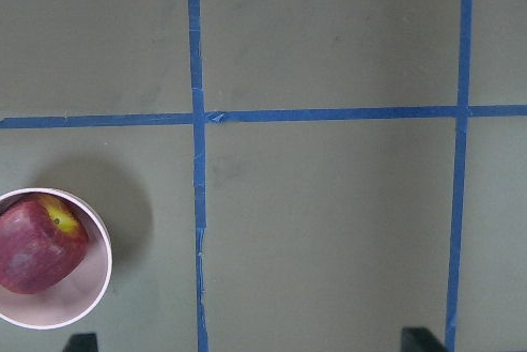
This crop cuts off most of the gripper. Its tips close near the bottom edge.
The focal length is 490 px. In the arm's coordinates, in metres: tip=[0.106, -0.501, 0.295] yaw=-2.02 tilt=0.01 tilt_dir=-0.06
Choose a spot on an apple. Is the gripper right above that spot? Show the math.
Apple: pixel (34, 244)
Going straight down, the gripper lands at: (225, 198)
Offset right in the image ≈ -0.155 m
Offset up in the image ≈ -0.025 m
Image right, in the arm's axes = (cos(yaw), sin(yaw)) = (cos(-2.02), sin(-2.02)) = (-0.434, -0.901)
Image up, in the arm's axes = (-sin(yaw), cos(yaw)) = (0.901, -0.434)
Move = offset right × image right + offset up × image up = -0.155 × (-0.434, -0.901) + (-0.025) × (0.901, -0.434) = (0.045, 0.151) m
Goal = tip + move = (0.106, -0.501) + (0.045, 0.151) = (0.151, -0.350) m
Distance to move = √(0.045² + 0.151²) = 0.158 m
Lined up (within 0.02 m)? 0.158 ≥ 0.02, so no
